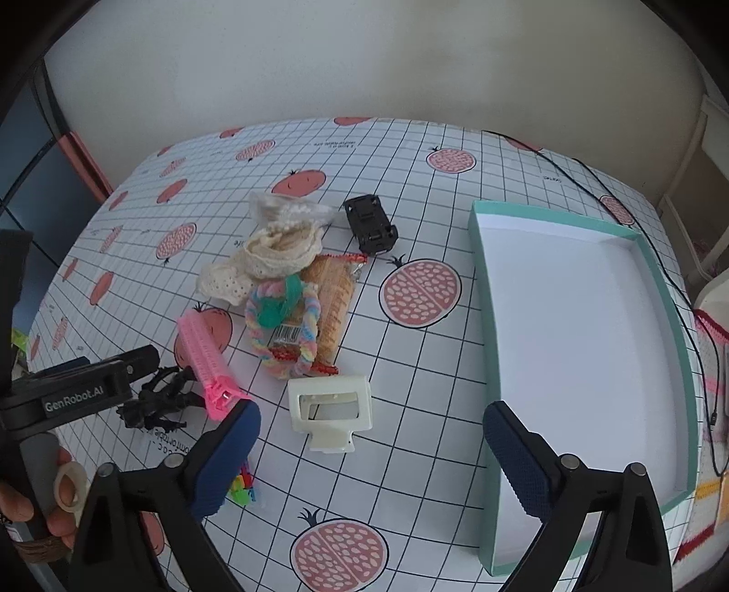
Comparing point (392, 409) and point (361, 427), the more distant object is point (392, 409).
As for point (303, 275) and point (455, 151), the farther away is point (455, 151).
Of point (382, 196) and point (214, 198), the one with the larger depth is point (214, 198).
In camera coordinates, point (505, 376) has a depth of 7 inches.
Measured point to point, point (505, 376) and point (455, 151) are 12 inches apart.
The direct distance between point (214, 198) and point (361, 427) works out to 15 inches.
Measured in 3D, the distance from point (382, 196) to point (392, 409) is 9 inches.
